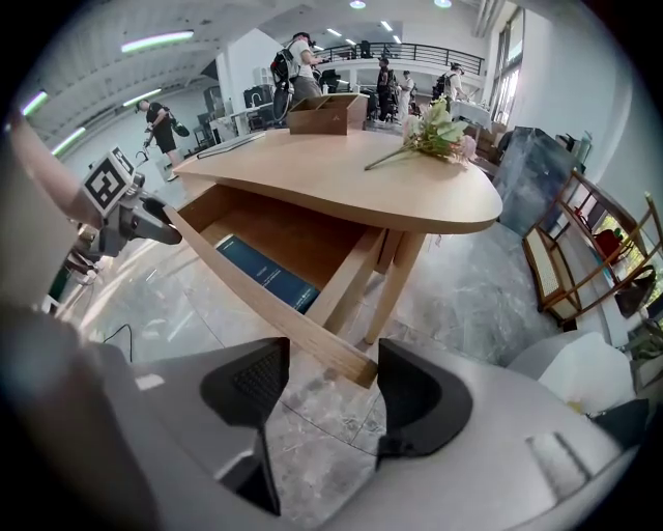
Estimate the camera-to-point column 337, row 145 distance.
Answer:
About 25.7 cm.
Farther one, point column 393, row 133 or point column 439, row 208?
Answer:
Point column 393, row 133.
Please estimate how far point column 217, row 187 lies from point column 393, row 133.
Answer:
About 277.1 cm.
